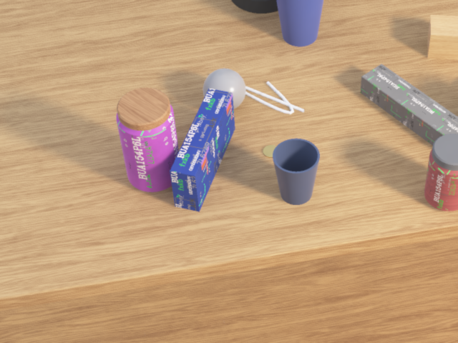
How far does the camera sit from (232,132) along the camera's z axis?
1537 mm

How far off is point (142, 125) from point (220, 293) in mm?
892

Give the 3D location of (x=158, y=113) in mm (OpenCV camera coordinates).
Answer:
(-98, -81, 1371)

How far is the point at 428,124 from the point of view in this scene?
1.48m

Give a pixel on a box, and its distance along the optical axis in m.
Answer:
[408,104], 1.510 m

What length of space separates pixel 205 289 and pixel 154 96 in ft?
2.89

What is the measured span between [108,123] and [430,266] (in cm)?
94.4

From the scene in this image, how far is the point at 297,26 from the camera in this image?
64.08 inches

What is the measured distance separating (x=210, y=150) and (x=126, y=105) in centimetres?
14.1

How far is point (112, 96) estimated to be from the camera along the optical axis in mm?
1610

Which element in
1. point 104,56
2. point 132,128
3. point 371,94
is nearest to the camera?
point 132,128

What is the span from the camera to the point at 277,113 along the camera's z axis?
156.4 centimetres

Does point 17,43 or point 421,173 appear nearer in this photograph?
point 421,173

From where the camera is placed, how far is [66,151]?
5.037 feet

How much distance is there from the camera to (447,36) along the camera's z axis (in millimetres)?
1591

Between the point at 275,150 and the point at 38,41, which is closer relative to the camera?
the point at 275,150

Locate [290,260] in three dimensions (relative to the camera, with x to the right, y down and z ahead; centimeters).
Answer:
(8.8, 12.6, 139.9)

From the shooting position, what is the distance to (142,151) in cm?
139.7

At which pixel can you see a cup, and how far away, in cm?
[296,161], 143.9 cm
